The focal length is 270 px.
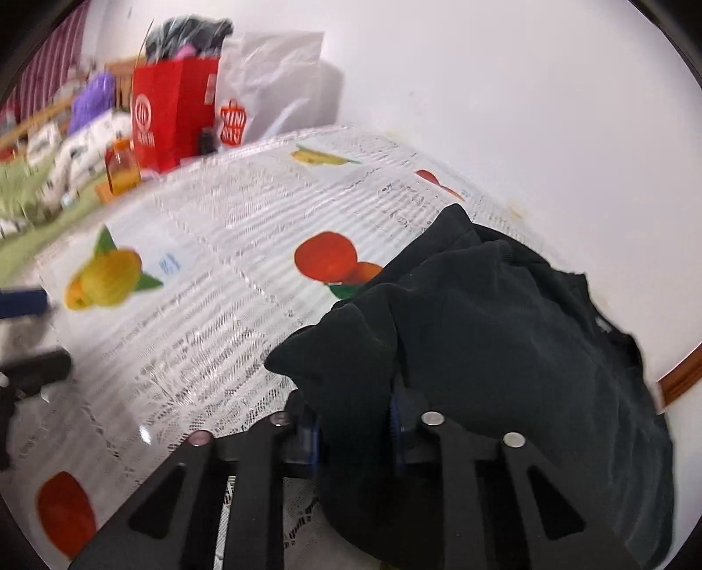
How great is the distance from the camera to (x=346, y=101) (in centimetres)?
42.2

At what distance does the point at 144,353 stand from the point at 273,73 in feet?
1.494

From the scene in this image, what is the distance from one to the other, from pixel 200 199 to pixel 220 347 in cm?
17.0

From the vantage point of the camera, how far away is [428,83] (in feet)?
1.104

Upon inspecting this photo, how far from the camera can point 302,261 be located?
8.73 inches

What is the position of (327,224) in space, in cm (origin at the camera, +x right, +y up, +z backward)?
(-2.6, 7.4, -25.9)

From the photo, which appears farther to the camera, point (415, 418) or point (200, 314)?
point (200, 314)

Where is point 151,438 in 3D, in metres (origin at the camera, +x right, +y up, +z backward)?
(-0.117, -0.079, -0.110)

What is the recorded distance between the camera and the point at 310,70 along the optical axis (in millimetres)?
339

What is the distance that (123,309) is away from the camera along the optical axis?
0.146 m

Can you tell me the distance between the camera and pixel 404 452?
0.071 m

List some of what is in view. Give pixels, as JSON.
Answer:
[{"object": "garment", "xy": [505, 329]}]

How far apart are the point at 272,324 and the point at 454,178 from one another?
397 mm

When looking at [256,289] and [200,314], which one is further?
[256,289]

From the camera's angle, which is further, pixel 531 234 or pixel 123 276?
pixel 531 234

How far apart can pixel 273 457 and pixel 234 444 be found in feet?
0.044

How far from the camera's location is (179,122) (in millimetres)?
357

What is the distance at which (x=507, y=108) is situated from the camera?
30.0cm
